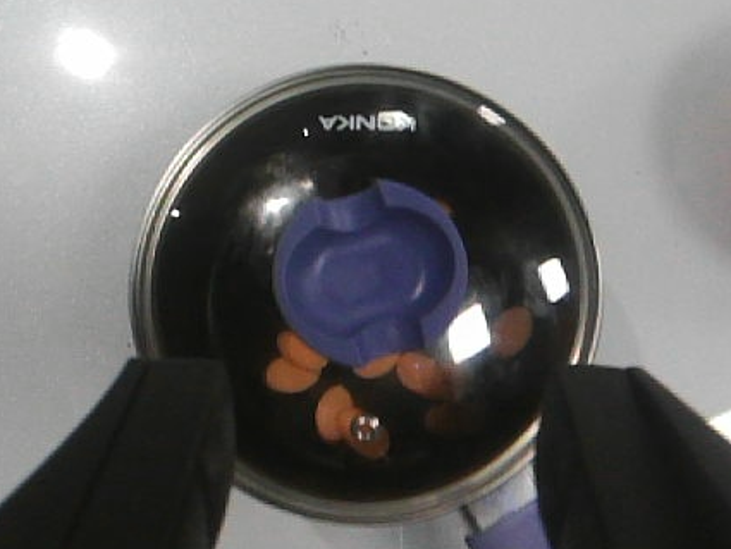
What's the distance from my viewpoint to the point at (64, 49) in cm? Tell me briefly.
About 41.6 cm.
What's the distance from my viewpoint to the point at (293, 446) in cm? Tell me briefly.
About 31.2 cm.
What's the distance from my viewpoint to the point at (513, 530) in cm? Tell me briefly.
About 31.4 cm.
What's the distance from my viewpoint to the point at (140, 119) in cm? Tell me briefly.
About 41.2 cm.
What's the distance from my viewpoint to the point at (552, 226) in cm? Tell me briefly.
About 31.1 cm.
